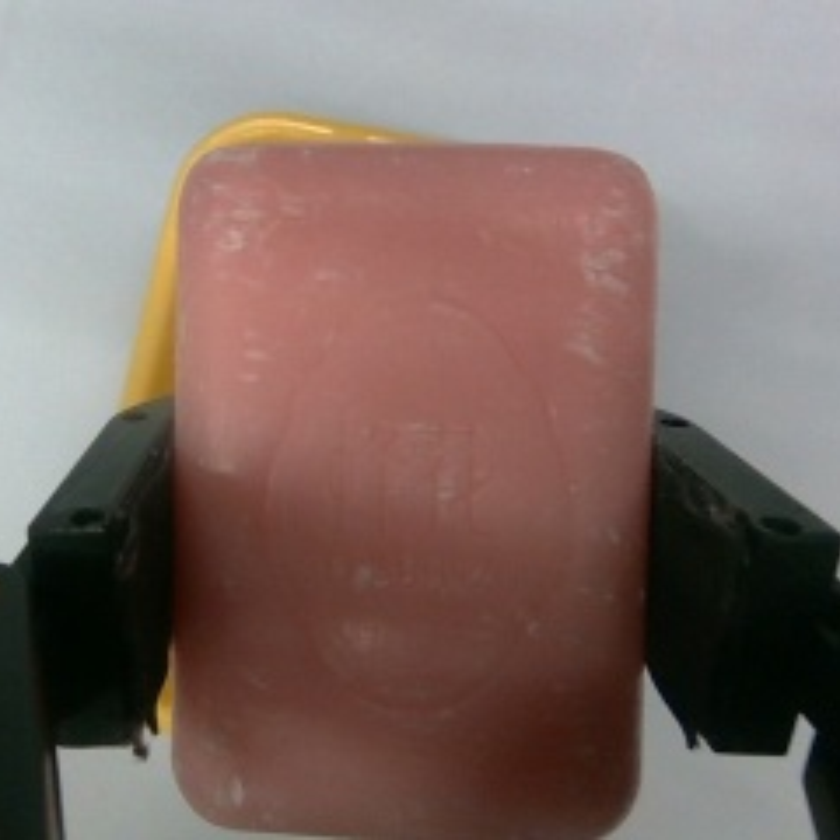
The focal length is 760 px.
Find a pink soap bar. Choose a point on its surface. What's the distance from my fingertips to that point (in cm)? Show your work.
Where the fingertips would meet: pixel (377, 463), depth ≈ 11.2 cm
Pink soap bar: pixel (414, 362), depth ≈ 7.0 cm
Ahead = object depth - fingertip depth = 7.0 - 11.2 = -4.2 cm
Right of the fingertips ≈ 0.0 cm
Down from the fingertips ≈ -1.2 cm
Straight-line distance = √(ahead² + right² + down²) = √((-4.2)² + 0.0² + (-1.2)²) = 4.4 cm
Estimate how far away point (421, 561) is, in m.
0.070
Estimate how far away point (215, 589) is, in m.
0.075
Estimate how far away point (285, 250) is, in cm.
7.1
